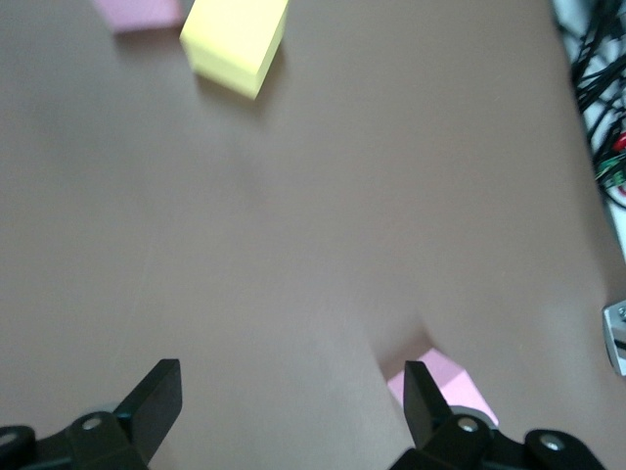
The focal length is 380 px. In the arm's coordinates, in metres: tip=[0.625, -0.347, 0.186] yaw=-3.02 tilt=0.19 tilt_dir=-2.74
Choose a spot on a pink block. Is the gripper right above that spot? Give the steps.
Pink block: at (124, 15)
Going straight down, the gripper lands at: (268, 300)
Offset right in the picture ≈ -0.111 m
Offset up in the picture ≈ 0.241 m
Picture right, in the arm's axes = (cos(yaw), sin(yaw)) = (cos(-3.02), sin(-3.02)) = (-0.993, -0.121)
Picture up, in the arm's axes = (-sin(yaw), cos(yaw)) = (0.121, -0.993)
Move = offset right × picture right + offset up × picture up = -0.111 × (-0.993, -0.121) + 0.241 × (0.121, -0.993) = (0.139, -0.226) m
Target = tip + move = (0.625, -0.347) + (0.139, -0.226) = (0.764, -0.573) m
Length of the move = √(0.139² + (-0.226)²) = 0.265 m
Lined up (within 0.02 m)? 0.265 ≥ 0.02, so no
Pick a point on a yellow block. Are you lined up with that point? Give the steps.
Yellow block: at (231, 38)
Going straight down, the gripper lands at: (268, 300)
Offset right in the picture ≈ -0.025 m
Offset up in the picture ≈ 0.206 m
Picture right, in the arm's axes = (cos(yaw), sin(yaw)) = (cos(-3.02), sin(-3.02)) = (-0.993, -0.121)
Picture up, in the arm's axes = (-sin(yaw), cos(yaw)) = (0.121, -0.993)
Move = offset right × picture right + offset up × picture up = -0.025 × (-0.993, -0.121) + 0.206 × (0.121, -0.993) = (0.050, -0.202) m
Target = tip + move = (0.625, -0.347) + (0.050, -0.202) = (0.675, -0.549) m
Length of the move = √(0.050² + (-0.202)²) = 0.208 m
Lined up (within 0.02 m)? 0.208 ≥ 0.02, so no
